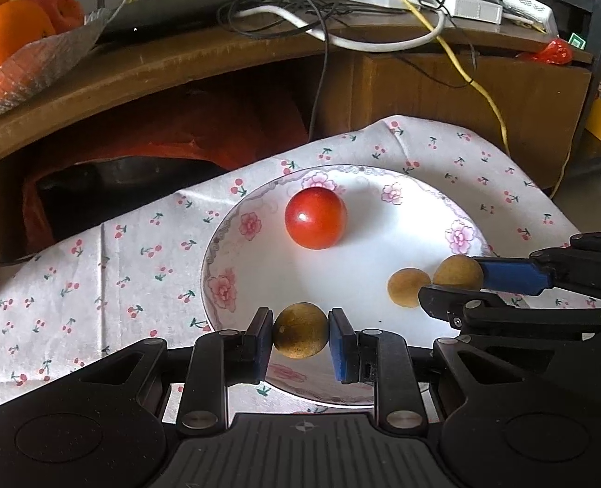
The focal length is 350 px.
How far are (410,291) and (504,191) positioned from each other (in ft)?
0.563

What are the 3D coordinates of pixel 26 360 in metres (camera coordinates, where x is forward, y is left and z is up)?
(0.192, 0.208, -0.090)

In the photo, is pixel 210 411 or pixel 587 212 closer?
pixel 210 411

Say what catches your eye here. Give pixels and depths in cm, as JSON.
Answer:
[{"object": "brown longan", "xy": [300, 337], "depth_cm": 14.0}, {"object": "flowered plate", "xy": [235, 258], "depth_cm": 23.0}, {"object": "loose longan", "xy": [407, 288], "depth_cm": 19.9}]

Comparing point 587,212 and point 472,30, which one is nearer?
point 472,30

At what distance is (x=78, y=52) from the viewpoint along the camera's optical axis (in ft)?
0.666

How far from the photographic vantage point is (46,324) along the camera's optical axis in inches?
8.47

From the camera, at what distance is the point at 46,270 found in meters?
0.251

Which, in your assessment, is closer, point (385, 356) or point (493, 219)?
point (385, 356)

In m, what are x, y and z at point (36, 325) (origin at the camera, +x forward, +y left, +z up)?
(0.214, 0.212, -0.067)

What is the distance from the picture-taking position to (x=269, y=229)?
0.252 metres

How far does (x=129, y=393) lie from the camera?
0.214ft

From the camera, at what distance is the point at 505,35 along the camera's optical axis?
1.016ft

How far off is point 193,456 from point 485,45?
0.437 m

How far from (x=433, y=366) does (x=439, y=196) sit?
17.7 cm

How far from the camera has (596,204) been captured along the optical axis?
25.63 inches

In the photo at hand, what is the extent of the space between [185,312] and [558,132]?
58.0 centimetres

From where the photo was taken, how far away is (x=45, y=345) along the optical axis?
0.664ft
